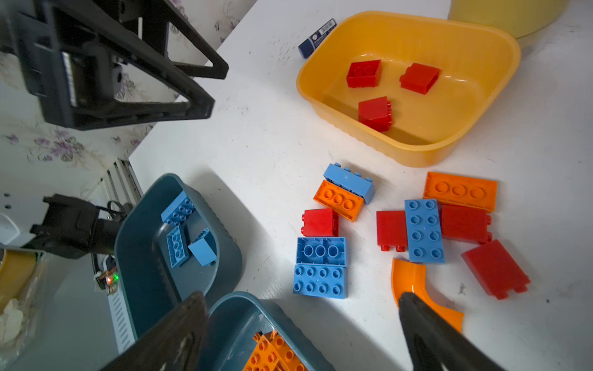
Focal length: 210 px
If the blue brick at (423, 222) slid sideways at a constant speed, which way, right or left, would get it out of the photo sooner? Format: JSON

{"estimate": "right"}

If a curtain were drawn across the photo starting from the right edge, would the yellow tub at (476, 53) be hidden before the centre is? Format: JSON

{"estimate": "yes"}

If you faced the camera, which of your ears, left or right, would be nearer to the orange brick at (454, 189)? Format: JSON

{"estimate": "left"}

